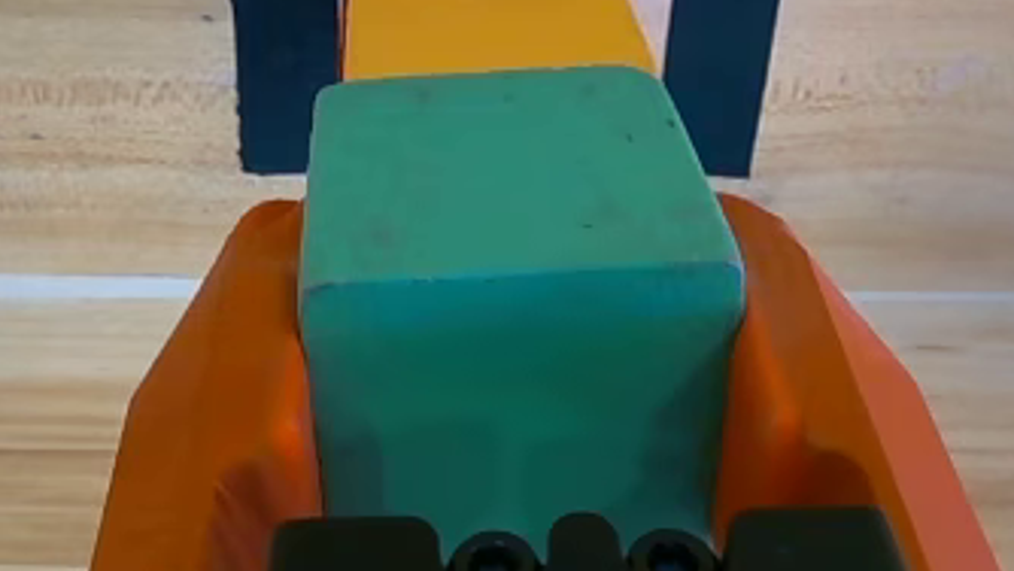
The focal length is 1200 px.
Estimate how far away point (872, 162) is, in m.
0.238
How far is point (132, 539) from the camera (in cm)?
9.3
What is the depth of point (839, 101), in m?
0.231
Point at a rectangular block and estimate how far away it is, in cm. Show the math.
Position in the image: (523, 262)
Edge pixels: (301, 323), (743, 294)
Span in the image = sqrt((743 - 301)^2 + (323 - 294)^2) = 443 px
Physical span ≈ 4.1 cm
Depth = focal length * physical span / span in the image = 1200 * 4.1 / 443 = 11.1 cm
